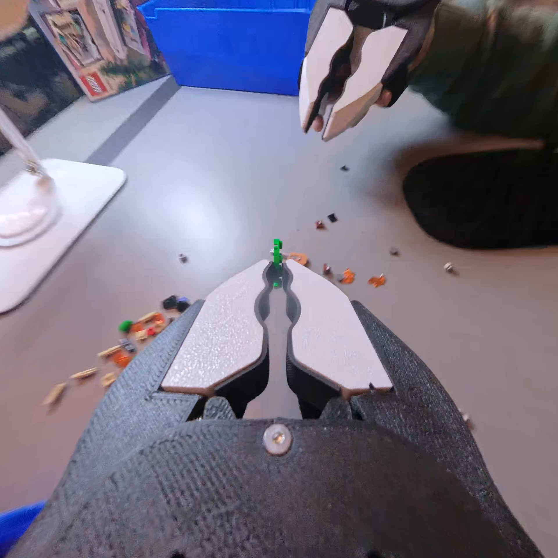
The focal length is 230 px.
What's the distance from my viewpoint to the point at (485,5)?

The camera is 0.231 m from the point at (485,5).

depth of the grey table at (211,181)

Looks like 0.310 m.

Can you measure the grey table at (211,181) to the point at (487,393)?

I'd say 0.350 m.

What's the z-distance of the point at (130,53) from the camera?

The camera is 0.426 m from the point at (130,53).

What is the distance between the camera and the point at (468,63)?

Maybe 0.254 m.

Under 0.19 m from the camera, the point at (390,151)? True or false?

false

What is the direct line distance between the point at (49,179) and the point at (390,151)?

About 0.464 m.

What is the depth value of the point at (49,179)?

It's 0.320 m away.

